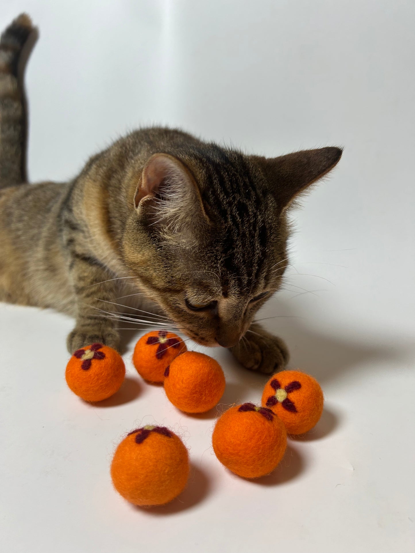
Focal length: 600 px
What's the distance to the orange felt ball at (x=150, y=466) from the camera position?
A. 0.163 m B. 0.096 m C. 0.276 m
C. 0.276 m
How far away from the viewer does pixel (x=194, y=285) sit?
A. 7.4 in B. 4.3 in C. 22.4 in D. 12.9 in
D. 12.9 in
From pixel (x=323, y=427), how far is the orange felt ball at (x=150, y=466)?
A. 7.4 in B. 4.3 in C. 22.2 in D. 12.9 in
B. 4.3 in
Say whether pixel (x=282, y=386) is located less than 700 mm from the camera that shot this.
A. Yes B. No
A. Yes
